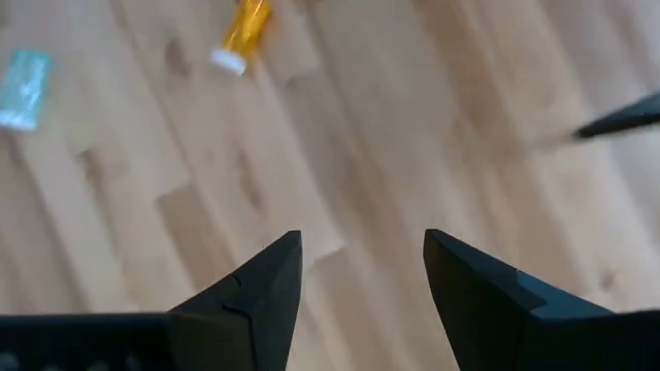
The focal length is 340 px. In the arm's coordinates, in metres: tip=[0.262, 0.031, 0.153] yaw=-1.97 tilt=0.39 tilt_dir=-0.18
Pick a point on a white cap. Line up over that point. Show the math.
White cap: at (225, 58)
Going straight down, the gripper lands at: (367, 213)
Gap right in the picture ≈ -0.108 m
Gap up in the picture ≈ 0.119 m
Picture right, in the arm's axes = (cos(yaw), sin(yaw)) = (cos(-1.97), sin(-1.97)) = (-0.389, -0.921)
Picture up, in the arm's axes = (-sin(yaw), cos(yaw)) = (0.921, -0.389)
Move = gap right · picture right + gap up · picture up = -0.108 · (-0.389, -0.921) + 0.119 · (0.921, -0.389) = (0.152, 0.053) m
New position = tip + move = (0.262, 0.031) + (0.152, 0.053) = (0.414, 0.084) m
Distance to move = √(0.152² + 0.053²) = 0.161 m
Already lined up (within 0.02 m)? 0.161 ≥ 0.02, so no
